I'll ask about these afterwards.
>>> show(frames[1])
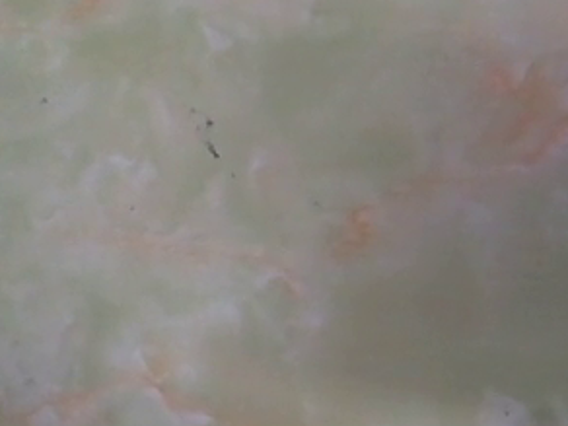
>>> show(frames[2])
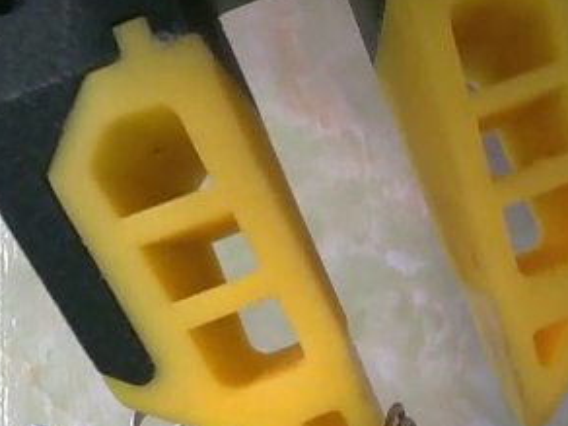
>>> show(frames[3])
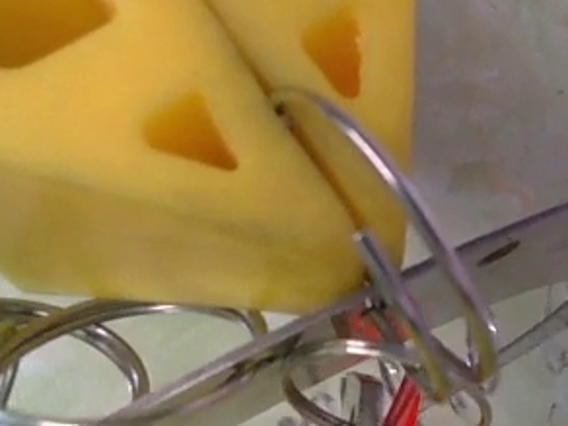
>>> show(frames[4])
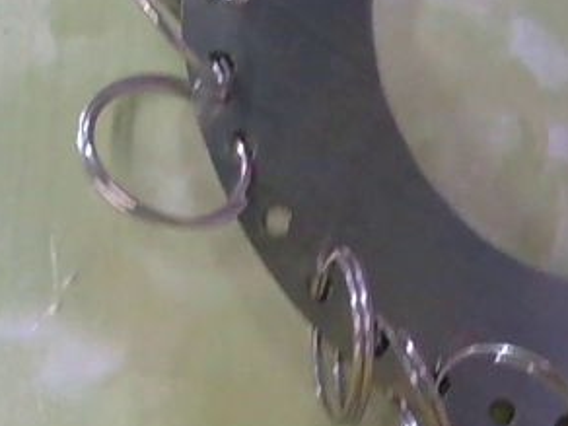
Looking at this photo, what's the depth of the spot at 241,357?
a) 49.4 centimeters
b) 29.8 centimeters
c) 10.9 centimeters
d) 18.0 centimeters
c) 10.9 centimeters
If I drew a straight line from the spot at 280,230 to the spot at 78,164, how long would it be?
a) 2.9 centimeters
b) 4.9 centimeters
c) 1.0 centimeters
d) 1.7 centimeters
a) 2.9 centimeters
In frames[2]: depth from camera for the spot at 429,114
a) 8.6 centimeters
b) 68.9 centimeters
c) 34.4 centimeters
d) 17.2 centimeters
a) 8.6 centimeters
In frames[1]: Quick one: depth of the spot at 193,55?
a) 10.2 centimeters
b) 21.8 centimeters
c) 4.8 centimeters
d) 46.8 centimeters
b) 21.8 centimeters
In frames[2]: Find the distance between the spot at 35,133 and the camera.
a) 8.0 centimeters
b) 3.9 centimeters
a) 8.0 centimeters
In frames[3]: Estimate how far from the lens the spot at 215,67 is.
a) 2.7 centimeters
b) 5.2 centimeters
b) 5.2 centimeters
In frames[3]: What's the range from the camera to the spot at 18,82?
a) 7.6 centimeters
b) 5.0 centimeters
b) 5.0 centimeters
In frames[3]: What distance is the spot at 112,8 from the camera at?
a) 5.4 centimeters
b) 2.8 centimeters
a) 5.4 centimeters
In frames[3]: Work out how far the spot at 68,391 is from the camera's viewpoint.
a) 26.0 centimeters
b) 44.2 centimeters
a) 26.0 centimeters
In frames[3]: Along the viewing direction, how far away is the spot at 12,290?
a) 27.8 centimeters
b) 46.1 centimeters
a) 27.8 centimeters
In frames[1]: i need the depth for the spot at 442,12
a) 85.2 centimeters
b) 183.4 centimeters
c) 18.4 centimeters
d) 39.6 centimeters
c) 18.4 centimeters
